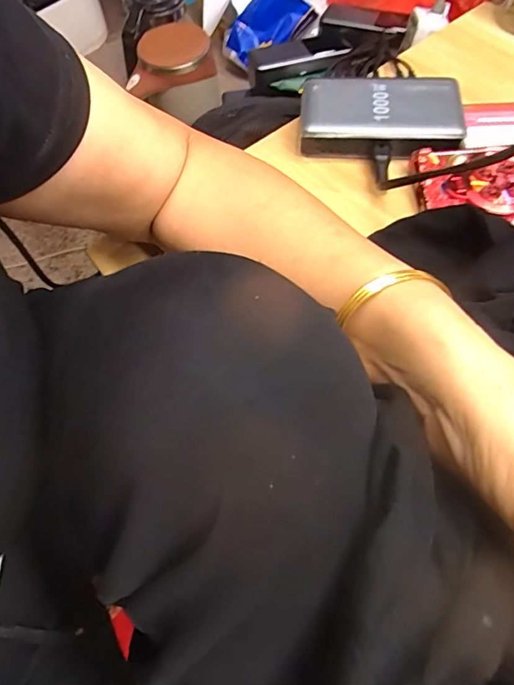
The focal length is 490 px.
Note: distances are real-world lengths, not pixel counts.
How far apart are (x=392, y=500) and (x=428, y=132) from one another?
1.022 feet

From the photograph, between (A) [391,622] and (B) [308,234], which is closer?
(A) [391,622]

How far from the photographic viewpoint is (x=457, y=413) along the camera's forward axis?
0.181 m

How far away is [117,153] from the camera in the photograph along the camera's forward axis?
9.34 inches

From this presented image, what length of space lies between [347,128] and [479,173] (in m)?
0.106

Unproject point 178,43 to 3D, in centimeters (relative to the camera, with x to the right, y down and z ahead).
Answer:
(-9.7, -37.1, 55.6)

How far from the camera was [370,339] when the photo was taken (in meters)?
0.213

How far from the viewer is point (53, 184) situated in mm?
225

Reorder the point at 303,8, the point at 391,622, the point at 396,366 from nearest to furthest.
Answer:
the point at 391,622, the point at 396,366, the point at 303,8

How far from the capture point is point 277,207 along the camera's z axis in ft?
0.837

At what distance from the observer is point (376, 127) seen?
37.2 cm

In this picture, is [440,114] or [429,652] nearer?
[429,652]

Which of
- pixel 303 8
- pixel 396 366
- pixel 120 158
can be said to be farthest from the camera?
pixel 303 8

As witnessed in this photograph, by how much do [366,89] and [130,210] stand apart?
0.802ft

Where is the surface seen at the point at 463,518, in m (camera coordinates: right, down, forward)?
(0.079, 0.065, 0.199)

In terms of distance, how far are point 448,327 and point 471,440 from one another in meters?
0.042

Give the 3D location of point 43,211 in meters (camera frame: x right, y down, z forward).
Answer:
(-0.108, -0.069, 0.239)

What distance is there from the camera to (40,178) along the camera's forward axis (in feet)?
0.710

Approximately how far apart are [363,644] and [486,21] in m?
0.564

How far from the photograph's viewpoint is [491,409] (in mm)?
172

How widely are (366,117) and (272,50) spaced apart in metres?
0.295

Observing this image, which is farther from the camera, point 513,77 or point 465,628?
point 513,77

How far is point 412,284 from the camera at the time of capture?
20.7 centimetres
